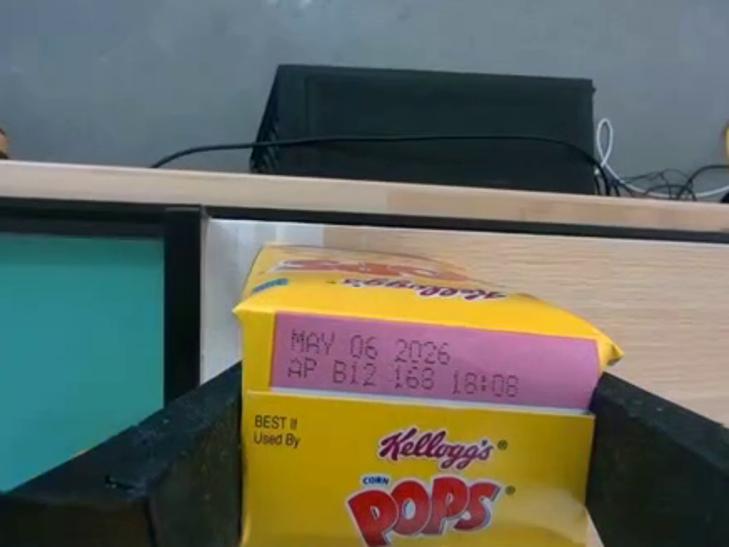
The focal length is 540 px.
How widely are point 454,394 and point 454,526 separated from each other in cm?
2.2

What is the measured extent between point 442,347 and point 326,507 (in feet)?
0.105

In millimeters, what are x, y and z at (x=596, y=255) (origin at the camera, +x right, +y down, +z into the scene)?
(98, -7, 229)

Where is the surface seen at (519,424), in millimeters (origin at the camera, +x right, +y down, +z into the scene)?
(25, 25, 88)

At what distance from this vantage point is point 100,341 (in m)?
0.333

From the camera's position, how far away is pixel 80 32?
2.858 feet

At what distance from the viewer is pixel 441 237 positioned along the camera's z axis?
21.9cm

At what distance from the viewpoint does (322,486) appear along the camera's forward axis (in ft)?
0.281

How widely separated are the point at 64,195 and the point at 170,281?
20.2 cm

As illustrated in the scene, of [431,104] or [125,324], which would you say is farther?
[431,104]

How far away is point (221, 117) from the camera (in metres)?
0.912

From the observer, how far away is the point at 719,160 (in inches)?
45.17

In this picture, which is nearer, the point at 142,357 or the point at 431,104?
the point at 142,357

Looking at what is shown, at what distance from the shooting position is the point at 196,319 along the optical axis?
0.172m

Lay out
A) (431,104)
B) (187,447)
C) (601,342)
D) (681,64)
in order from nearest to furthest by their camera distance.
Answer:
(187,447)
(601,342)
(431,104)
(681,64)

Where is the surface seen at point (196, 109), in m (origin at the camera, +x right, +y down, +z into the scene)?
(-0.281, -0.273, 0.904)

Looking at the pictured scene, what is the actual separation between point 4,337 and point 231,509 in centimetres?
31.0

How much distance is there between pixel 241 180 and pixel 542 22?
903 mm

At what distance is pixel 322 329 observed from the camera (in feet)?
0.280

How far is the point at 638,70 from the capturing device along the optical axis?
42.88 inches

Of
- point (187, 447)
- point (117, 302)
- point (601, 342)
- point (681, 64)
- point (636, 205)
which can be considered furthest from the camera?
point (681, 64)

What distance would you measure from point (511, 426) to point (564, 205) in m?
0.327

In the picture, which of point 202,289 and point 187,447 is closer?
point 187,447
